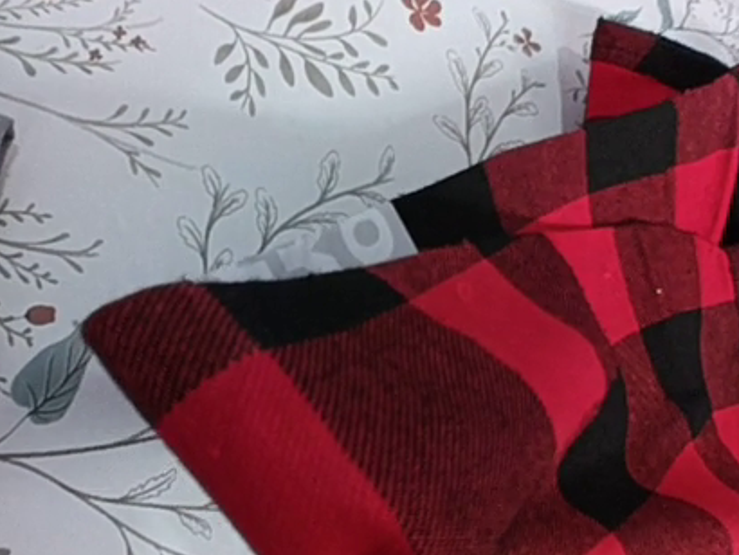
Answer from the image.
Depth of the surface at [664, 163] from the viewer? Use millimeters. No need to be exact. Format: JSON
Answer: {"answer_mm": 180}
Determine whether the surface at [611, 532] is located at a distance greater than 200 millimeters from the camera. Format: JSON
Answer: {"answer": false}
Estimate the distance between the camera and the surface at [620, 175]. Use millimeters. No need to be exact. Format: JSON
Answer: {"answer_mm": 176}
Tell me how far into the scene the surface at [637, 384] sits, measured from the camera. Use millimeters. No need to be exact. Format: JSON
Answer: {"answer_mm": 172}
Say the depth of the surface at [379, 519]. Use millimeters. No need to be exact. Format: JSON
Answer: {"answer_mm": 75}
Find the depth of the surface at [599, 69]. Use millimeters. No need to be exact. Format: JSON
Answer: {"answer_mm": 213}
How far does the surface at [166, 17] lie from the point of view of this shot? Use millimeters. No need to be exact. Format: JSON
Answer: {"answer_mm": 171}
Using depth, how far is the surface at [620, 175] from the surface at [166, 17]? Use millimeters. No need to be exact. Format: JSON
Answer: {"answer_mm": 148}
